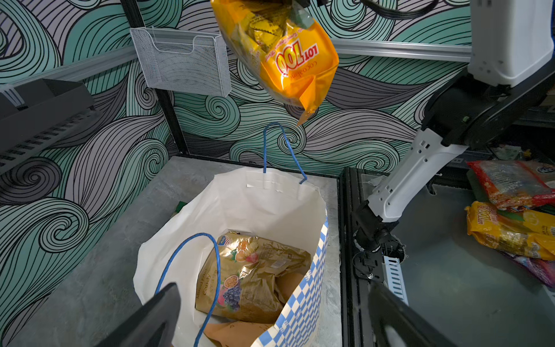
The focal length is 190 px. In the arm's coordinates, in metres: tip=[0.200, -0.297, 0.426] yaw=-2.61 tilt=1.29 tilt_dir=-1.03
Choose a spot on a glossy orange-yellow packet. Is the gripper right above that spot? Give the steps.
Glossy orange-yellow packet: at (274, 36)
Where the gripper would land: below the picture
Gap right in the picture ~ 0.006 m
Gap up in the picture ~ 0.187 m
Picture right, in the arm's axes = (cos(yaw), sin(yaw)) = (cos(-2.61), sin(-2.61)) = (-0.862, -0.507)
Picture up, in the arm's axes = (-sin(yaw), cos(yaw)) = (0.507, -0.862)
Move = gap right * picture right + gap up * picture up = 0.006 * (-0.862, -0.507) + 0.187 * (0.507, -0.862) = (0.090, -0.164) m
Target = tip + move = (0.200, -0.297) + (0.090, -0.164) = (0.290, -0.461) m
Length of the move = sqrt(0.090**2 + (-0.164)**2) = 0.187 m
Lined up (within 0.02 m)? 0.187 >= 0.02, so no
